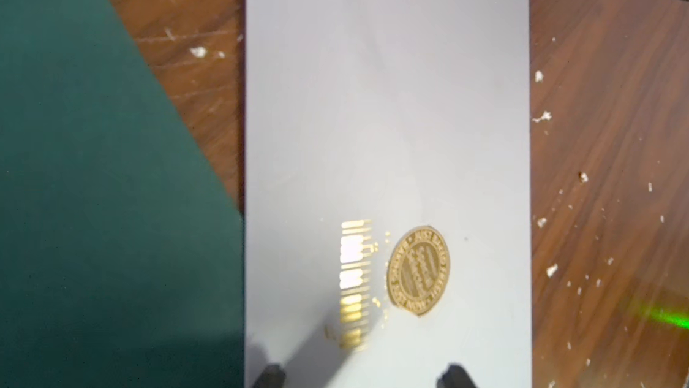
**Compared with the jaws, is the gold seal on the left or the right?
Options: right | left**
right

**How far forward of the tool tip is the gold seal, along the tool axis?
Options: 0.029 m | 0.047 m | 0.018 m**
0.029 m

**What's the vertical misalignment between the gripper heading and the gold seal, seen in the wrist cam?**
up 0.002 m

